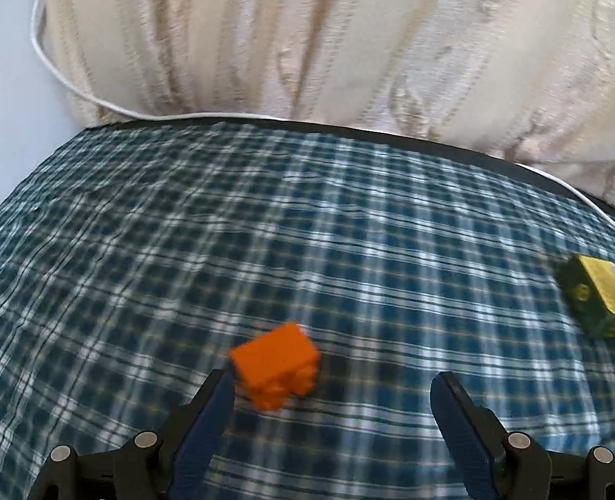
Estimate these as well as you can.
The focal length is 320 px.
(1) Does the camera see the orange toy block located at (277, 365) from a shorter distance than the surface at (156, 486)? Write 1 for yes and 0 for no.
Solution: 0
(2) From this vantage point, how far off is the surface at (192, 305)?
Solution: ~178 millimeters
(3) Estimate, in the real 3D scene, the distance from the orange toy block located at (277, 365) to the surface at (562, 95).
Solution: ~420 millimeters
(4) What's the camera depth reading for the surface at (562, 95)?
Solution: ~262 millimeters
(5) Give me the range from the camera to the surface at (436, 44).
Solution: ~278 millimeters
